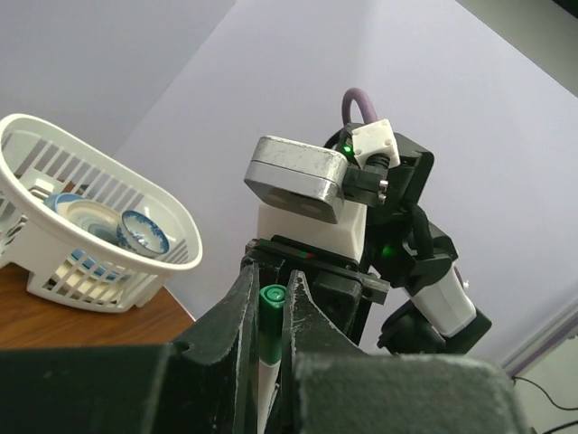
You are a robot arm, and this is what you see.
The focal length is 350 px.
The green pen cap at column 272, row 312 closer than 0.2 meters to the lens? Yes.
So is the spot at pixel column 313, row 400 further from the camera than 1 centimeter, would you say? Yes.
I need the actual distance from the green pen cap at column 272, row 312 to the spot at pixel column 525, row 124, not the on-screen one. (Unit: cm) It comes to 77.5 centimeters.
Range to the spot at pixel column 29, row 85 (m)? I'd say 0.658 meters.
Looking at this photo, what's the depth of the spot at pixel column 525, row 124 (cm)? 68.4 centimeters.
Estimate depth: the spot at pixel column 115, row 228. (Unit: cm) I'd say 73.7 centimeters.
